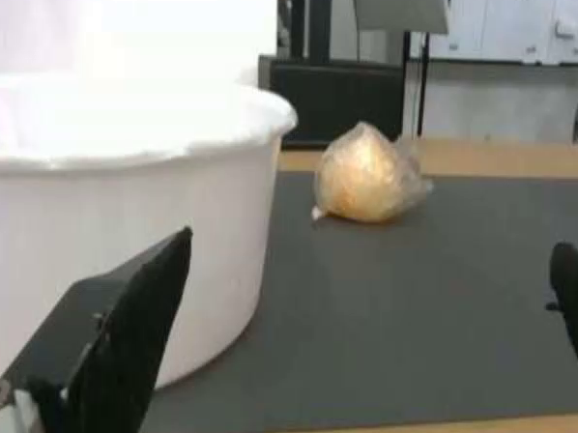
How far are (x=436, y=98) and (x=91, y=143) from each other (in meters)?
3.07

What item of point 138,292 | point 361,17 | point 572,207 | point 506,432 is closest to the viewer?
point 138,292

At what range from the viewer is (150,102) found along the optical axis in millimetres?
358

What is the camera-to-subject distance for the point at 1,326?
0.615ft

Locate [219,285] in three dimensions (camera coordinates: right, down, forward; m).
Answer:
(-0.032, 0.025, 0.224)

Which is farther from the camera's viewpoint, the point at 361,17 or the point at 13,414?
the point at 361,17

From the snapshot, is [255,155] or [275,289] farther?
[275,289]

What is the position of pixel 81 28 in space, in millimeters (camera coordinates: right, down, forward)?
(-332, -226, 804)

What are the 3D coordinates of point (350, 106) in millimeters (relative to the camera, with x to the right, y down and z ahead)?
(90, -118, 678)

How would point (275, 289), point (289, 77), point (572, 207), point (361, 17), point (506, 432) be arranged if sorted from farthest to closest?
point (361, 17), point (289, 77), point (572, 207), point (275, 289), point (506, 432)

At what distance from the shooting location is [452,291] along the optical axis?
31.3 cm

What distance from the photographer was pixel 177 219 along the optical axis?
194mm

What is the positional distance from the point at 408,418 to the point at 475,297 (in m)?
0.12

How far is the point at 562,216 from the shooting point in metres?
0.46

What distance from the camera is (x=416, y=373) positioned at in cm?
23.8

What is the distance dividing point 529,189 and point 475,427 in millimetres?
402

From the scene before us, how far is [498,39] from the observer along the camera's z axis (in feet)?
9.48

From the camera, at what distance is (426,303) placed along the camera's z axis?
0.976 feet

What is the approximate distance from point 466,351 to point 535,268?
133mm

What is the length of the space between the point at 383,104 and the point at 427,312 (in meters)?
0.43

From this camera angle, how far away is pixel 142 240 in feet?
0.62

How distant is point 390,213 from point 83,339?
1.155ft

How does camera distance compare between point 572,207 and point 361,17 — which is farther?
point 361,17
